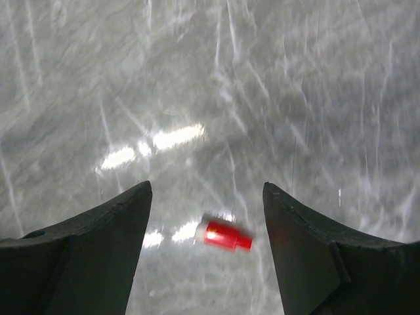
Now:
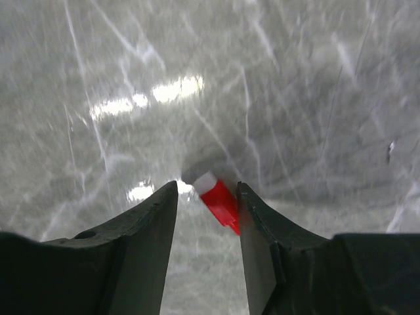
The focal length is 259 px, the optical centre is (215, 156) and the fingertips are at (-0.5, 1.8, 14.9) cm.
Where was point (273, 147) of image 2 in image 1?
[255, 197]
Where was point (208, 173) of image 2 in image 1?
[208, 220]
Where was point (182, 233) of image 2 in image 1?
[191, 272]
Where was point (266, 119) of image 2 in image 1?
[247, 176]
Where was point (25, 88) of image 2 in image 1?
[67, 163]
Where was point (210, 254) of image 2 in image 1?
[215, 289]
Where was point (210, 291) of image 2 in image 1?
out of view
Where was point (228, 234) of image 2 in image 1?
[228, 269]
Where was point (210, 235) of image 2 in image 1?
[214, 271]
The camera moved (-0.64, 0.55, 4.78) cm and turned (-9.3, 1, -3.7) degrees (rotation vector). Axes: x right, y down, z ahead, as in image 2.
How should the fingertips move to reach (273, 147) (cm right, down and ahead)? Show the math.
Match in image 1: (255, 197)
Lens distortion: small
Corrected for the turn = (255, 197) rotated by (9.3, -1, 3.7) degrees = (249, 157)
Shift in x = 249 - 273 = -24 px
Pixels from centre = 249 - 215 = 34 px
Depth = (focal length · move right - pixels from centre · move ahead) / shift = (259 · (-0.64) - 34 · 4.78) / (-24) = (-165.76 - 162.52) / (-24) = -328.28 / (-24) = 13.7 cm
Right of the camera = (x - centre x) · depth / focal length = (273 - 215) · 13.7 / 259 = 3.1 cm
Down from the camera = (y - centre y) · depth / focal length = (147 - 156) · 13.7 / 259 = -0.5 cm
Offset = (right, down, depth) - fingertips = (3.1, -0.5, 13.7) - (-0.5, 1.8, 14.9) = (3.6, -2.3, -1.2) cm
Would closing now pinch that exact spot? no
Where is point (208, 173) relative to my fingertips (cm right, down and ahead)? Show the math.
Match in image 1: (208, 220)
Lens distortion: small
Corrected for the turn = (208, 220) rotated by (9.3, -1, 3.7) degrees = (201, 176)
Shift in x = 201 - 208 = -7 px, too small to triangulate
Depth by eye ≈ 14.8 cm
Right of the camera = (x - centre x) · depth / focal length = (208 - 215) · 14.8 / 259 = -0.4 cm
Down from the camera = (y - centre y) · depth / focal length = (173 - 156) · 14.8 / 259 = 1.0 cm
Offset = (right, down, depth) - fingertips = (-0.4, 1.0, 14.8) - (-0.5, 1.8, 14.9) = (0.1, -0.8, -0.1) cm
Would closing now pinch that exact spot? maybe
